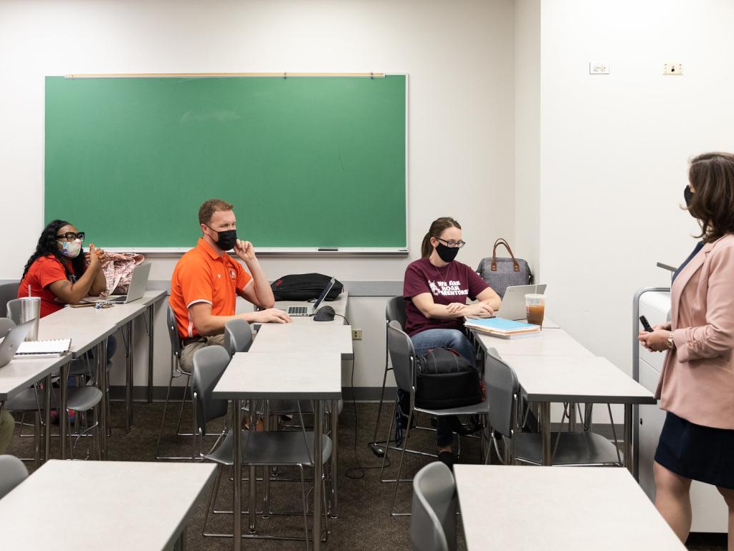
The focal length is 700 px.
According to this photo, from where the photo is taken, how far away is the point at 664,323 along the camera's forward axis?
2383mm

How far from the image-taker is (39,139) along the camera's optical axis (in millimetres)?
4907

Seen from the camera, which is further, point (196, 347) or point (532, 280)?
point (532, 280)

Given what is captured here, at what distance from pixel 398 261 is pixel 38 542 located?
3715 millimetres

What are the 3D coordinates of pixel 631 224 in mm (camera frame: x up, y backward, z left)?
(299, -4105, -1566)

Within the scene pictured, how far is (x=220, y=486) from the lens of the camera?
3.41 metres

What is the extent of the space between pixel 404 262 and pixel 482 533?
11.8ft

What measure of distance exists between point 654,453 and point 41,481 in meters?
2.15

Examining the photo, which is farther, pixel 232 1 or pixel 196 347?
pixel 232 1

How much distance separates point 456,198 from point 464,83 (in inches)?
31.5

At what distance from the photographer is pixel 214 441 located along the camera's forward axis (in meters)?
4.10

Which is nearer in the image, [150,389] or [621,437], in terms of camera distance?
[621,437]

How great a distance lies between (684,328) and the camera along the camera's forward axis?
7.20ft

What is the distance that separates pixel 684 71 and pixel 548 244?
4.13 ft

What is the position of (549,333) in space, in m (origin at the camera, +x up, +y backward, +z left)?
(-0.29, -3.46, -0.91)

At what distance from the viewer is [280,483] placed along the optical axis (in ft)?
11.4

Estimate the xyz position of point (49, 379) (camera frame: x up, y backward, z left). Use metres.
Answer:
(-0.44, -2.97, 1.34)

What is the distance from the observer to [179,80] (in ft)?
15.9

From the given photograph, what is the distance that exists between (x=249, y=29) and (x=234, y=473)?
134 inches

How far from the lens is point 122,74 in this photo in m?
4.86

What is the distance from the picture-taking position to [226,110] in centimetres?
488
